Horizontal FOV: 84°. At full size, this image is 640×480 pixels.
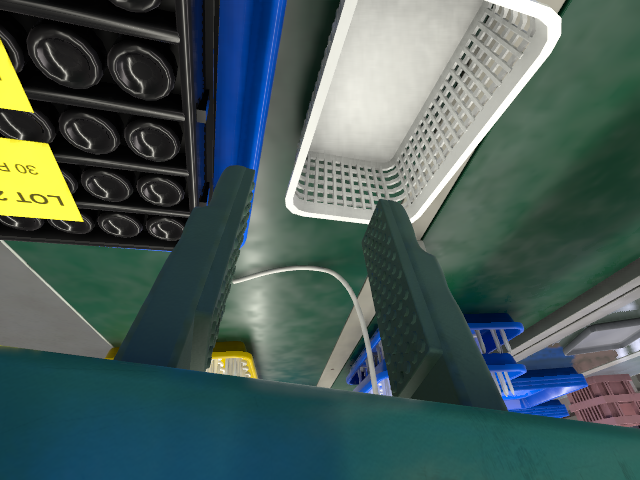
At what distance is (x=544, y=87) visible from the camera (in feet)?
0.837

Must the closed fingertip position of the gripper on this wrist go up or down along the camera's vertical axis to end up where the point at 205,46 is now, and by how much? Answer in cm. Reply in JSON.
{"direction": "up", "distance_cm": 8.2}

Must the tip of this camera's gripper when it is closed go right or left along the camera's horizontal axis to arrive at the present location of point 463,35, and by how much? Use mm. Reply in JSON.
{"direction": "right", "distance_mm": 92}

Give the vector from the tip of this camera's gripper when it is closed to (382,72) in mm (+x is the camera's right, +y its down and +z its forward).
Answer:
(45, -93, 89)

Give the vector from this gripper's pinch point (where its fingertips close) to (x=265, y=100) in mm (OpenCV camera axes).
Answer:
(-29, -65, 65)

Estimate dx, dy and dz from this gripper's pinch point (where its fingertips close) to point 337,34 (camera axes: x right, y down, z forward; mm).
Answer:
(11, -73, 11)

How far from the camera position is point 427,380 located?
0.270 feet

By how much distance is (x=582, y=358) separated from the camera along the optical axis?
0.923 m

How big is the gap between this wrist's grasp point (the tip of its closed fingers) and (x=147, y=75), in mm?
106

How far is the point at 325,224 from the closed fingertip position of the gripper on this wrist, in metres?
0.222

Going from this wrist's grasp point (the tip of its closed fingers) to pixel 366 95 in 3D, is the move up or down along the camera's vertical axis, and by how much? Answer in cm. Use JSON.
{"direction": "up", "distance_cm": 8.3}

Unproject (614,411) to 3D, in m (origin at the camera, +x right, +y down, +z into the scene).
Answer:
(0.891, 0.519, 1.068)

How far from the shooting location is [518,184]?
340mm

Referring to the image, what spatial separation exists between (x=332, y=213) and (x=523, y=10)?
0.156 m

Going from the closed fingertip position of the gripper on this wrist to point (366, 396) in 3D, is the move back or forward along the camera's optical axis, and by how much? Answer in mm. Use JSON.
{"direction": "back", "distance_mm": 95}

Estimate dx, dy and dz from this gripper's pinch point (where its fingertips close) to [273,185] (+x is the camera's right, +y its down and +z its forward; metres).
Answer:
(-0.038, -0.030, 0.170)

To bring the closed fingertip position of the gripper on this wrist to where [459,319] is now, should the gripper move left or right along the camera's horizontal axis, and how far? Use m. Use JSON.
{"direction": "right", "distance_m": 0.038}

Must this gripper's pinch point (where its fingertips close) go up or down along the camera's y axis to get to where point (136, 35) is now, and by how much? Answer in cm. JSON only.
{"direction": "up", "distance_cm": 7.1}

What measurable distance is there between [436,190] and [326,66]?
12.1 centimetres

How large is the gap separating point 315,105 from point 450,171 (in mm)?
104
